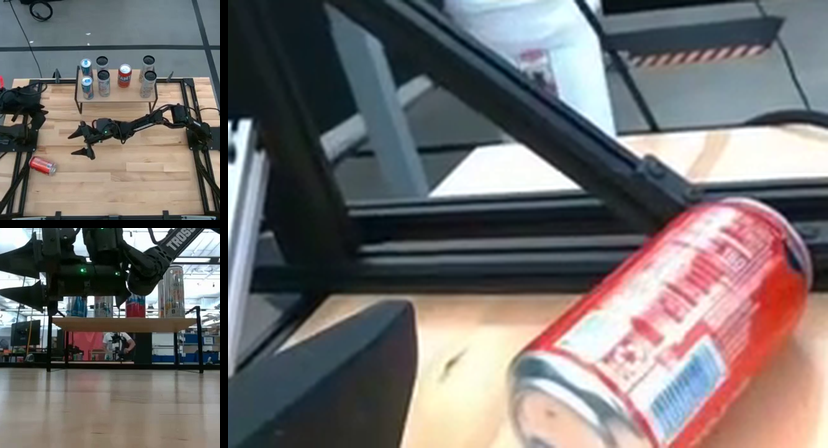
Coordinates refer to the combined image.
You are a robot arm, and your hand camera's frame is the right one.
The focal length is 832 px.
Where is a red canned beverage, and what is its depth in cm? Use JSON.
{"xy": [664, 349], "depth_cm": 26.3}
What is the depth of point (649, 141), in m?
0.56
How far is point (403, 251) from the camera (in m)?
0.46
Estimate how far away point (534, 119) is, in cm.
37.1
